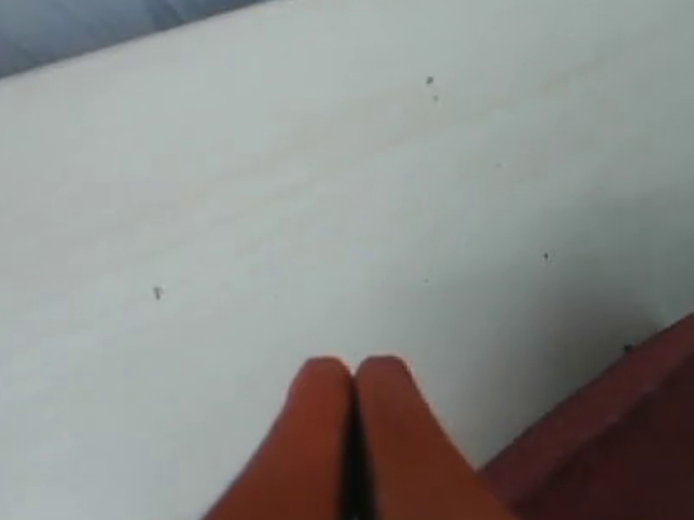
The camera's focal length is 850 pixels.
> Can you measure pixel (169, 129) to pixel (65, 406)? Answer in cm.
approx. 7.5 centimeters
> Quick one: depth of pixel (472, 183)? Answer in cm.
approx. 22.4 centimeters
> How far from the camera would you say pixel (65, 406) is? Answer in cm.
approx. 20.9 centimeters
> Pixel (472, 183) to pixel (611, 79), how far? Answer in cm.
approx. 5.0 centimeters
